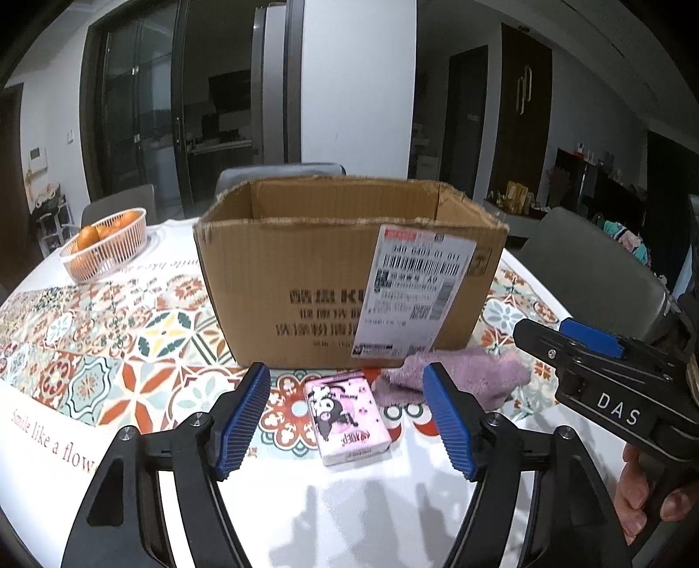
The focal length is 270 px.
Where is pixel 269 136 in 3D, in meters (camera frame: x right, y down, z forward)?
(-0.442, -0.925, 1.304)

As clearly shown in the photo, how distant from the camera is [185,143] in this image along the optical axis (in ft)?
3.96

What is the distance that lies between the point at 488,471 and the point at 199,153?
12.216ft

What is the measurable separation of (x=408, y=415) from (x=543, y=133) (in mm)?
2982

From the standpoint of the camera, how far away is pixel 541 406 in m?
0.21

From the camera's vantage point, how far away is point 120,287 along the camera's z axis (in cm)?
35.7

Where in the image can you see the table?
(53, 437)

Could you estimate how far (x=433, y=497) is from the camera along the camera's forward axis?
15.3 cm

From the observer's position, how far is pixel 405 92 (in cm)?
107.8

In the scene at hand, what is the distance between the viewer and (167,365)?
242mm

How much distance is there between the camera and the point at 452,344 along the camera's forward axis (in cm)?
23.9

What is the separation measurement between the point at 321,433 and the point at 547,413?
0.23m

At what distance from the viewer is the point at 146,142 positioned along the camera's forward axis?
1.12 meters

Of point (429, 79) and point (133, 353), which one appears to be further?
point (429, 79)

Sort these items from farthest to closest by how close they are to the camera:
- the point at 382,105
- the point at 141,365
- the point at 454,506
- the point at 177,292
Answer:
the point at 382,105, the point at 177,292, the point at 141,365, the point at 454,506

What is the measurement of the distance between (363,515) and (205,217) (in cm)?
24.8

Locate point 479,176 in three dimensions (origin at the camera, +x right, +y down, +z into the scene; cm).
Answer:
(134.9, -122.7, 229.1)

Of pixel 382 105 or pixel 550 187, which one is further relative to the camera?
pixel 550 187

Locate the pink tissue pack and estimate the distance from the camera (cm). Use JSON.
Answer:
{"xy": [347, 422], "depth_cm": 18.1}
